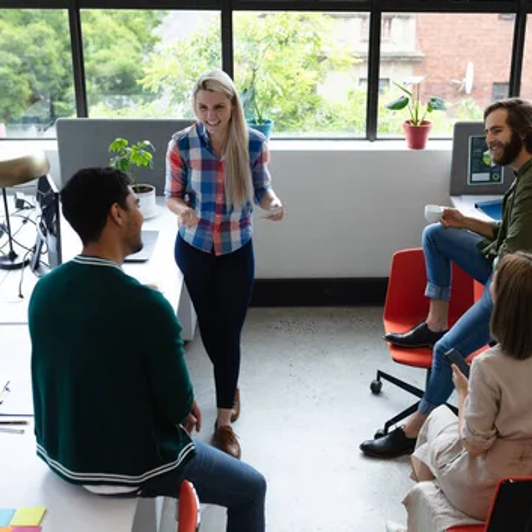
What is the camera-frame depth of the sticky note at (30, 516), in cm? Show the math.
Edge pixels: (12, 516), (44, 516)
Actual span across the line of sight ~ 7.7 cm
Span in pixels = 44 - 12 = 32 px
Focal length ~ 830 px
Distance from the camera = focal length * actual span / span in pixels = 830 * 7.7 / 32 = 199.7 cm
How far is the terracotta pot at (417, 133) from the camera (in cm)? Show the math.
Edge pixels: (423, 120), (423, 149)
Actual span across the line of sight ~ 15.6 cm
Span in pixels = 149 - 120 = 29 px
Distance from the camera = focal length * actual span / span in pixels = 830 * 15.6 / 29 = 446.5 cm
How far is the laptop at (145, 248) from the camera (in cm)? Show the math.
Edge pixels: (155, 230), (135, 263)
Actual span across the line of sight ~ 17.0 cm
Span in pixels = sqrt((155 - 135)**2 + (263 - 230)**2) = 39 px
Distance from the camera = focal length * actual span / span in pixels = 830 * 17.0 / 39 = 361.8 cm
